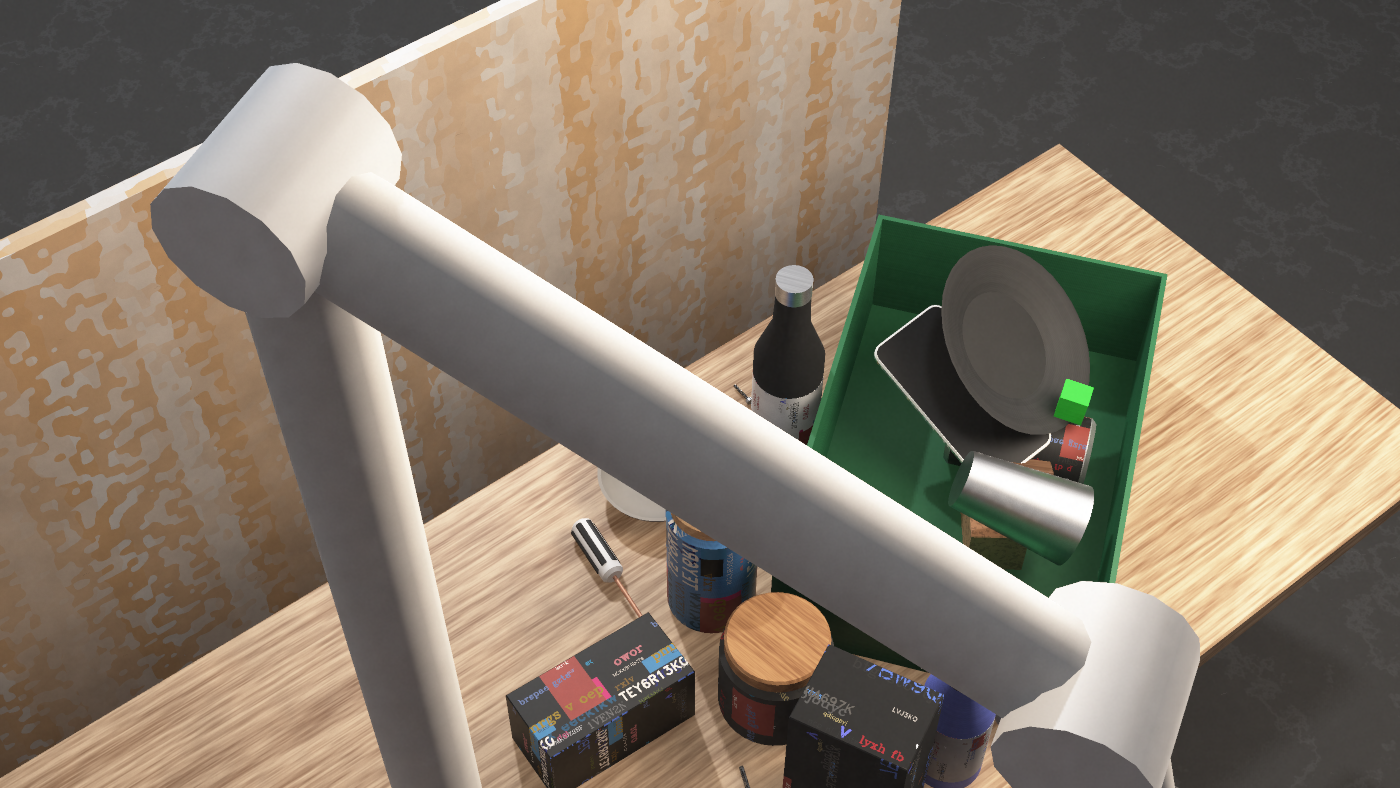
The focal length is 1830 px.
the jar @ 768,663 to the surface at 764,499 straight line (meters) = 0.67
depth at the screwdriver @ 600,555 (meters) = 1.54
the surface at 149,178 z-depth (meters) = 1.49
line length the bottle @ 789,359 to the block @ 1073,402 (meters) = 0.25
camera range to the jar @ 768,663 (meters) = 1.39
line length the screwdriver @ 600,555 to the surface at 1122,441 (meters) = 0.48
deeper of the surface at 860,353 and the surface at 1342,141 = surface at 1342,141
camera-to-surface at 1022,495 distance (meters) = 1.46
